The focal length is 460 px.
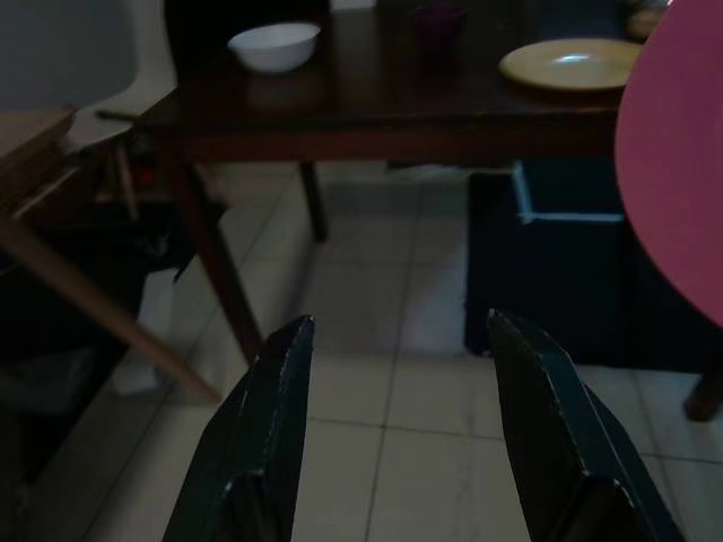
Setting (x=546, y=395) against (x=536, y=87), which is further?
(x=536, y=87)

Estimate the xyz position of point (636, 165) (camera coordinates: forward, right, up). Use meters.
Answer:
(0.211, 0.126, 0.048)

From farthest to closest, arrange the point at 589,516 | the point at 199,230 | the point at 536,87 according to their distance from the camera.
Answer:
the point at 199,230 → the point at 536,87 → the point at 589,516

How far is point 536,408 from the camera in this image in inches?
3.21

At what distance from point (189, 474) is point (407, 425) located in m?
0.91

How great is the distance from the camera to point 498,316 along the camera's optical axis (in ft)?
0.34

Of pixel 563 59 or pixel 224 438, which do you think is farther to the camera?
pixel 563 59

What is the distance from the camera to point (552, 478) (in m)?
0.07

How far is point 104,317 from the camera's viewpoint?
2.489 ft

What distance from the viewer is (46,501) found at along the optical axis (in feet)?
2.88

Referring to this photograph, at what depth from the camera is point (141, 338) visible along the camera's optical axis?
812mm

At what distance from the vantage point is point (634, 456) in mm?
69

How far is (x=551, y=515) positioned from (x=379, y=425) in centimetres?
90.5

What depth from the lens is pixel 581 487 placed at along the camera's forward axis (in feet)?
0.22

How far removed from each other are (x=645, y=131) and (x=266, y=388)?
215 millimetres

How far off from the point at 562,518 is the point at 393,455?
877mm

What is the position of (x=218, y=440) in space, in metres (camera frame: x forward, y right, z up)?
(0.071, -0.023, -0.027)

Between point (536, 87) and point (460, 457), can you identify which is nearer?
point (536, 87)

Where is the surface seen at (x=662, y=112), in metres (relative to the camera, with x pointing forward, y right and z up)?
(0.208, 0.136, 0.072)

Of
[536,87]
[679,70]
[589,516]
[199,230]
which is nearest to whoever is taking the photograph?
[589,516]

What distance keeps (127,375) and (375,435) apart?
1.911 ft

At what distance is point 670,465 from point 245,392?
39.58 inches

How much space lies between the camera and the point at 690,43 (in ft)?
0.68
